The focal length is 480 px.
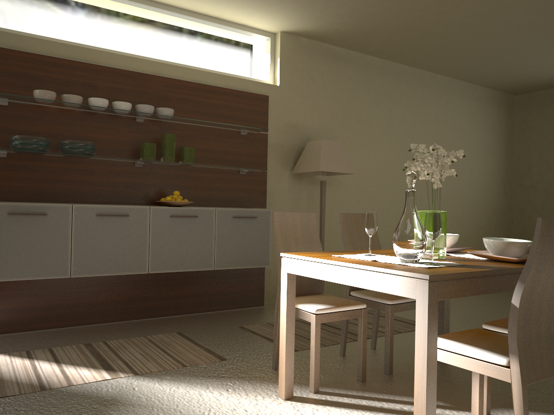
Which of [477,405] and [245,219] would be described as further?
[245,219]

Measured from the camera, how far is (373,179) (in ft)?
19.8

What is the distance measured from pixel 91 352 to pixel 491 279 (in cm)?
266

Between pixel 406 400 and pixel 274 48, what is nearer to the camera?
pixel 406 400

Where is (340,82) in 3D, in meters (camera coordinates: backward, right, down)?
(-5.74, 0.76, -1.50)

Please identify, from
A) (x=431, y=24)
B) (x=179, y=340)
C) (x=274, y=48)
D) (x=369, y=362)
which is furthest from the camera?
(x=274, y=48)

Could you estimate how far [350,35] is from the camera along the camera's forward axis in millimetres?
5350

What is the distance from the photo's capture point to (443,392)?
9.02ft

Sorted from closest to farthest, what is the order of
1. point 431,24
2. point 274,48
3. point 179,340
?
point 179,340
point 431,24
point 274,48

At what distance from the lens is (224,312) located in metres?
4.77

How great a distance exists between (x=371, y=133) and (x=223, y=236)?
261 centimetres

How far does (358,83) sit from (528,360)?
4.59 metres

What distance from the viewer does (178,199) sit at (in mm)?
4243

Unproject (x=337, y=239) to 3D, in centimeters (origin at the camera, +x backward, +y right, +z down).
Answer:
(-573, 73, 38)

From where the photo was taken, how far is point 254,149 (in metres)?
5.03

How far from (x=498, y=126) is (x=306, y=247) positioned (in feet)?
18.6

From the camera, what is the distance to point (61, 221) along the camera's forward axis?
12.1 feet

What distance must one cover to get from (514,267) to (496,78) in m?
5.57

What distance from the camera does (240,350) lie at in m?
3.49

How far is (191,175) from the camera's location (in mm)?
4636

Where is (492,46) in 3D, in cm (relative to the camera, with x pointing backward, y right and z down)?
(-557, 250, -188)

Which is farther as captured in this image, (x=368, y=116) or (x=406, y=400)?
(x=368, y=116)

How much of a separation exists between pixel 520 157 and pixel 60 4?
22.6 feet
